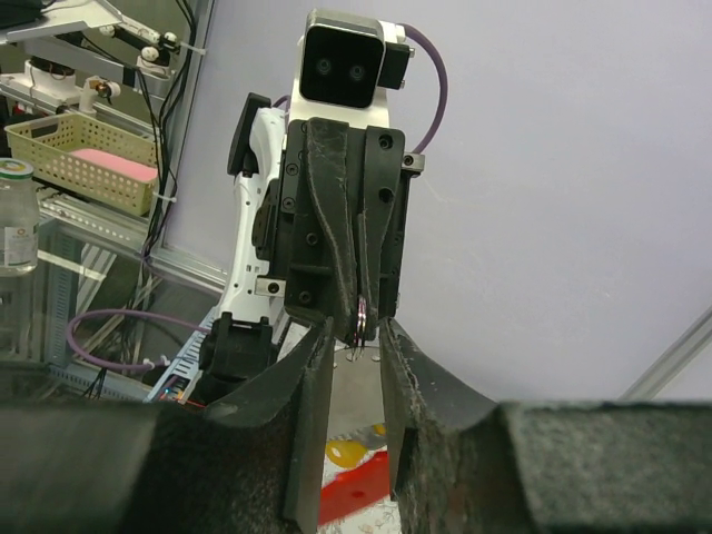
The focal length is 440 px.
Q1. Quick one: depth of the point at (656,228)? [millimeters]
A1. about 743 mm

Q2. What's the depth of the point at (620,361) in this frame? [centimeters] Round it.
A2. about 87 cm

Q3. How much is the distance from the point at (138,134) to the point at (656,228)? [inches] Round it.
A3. about 47 in

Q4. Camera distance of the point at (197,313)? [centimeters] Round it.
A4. about 84 cm

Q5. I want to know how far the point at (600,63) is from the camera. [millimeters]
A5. about 641 mm

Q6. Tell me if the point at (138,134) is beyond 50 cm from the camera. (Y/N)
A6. Y

